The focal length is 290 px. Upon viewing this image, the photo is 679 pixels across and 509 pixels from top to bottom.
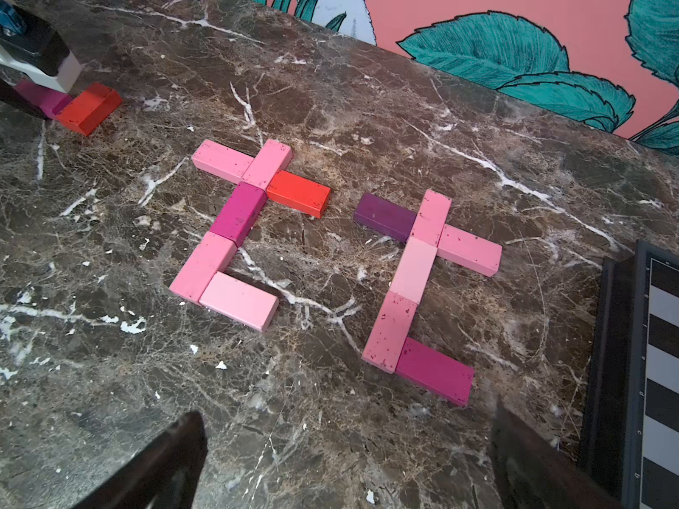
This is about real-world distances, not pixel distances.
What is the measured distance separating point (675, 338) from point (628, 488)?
0.126 metres

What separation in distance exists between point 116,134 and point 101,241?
0.131 meters

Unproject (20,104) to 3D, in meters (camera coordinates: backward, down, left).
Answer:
(-0.308, -0.146, 0.331)

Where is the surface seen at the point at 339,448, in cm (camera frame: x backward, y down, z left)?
(-21.8, 14.0, 0.0)

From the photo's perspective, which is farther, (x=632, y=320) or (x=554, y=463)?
(x=632, y=320)

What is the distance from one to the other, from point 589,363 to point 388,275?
19.7cm

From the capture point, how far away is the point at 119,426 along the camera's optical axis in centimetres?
21.8

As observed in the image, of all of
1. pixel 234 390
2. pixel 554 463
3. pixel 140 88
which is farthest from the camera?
pixel 140 88

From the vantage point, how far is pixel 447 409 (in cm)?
23.2

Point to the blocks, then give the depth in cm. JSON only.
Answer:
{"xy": [237, 300], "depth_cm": 24.9}

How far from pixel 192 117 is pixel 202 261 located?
19.1 centimetres

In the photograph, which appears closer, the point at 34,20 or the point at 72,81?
the point at 34,20

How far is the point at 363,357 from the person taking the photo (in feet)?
0.779

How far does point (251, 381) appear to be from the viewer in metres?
0.235

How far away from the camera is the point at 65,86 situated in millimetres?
261

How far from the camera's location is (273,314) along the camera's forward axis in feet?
0.829

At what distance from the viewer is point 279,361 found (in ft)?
0.795

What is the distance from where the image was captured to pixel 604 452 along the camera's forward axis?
20.9 centimetres
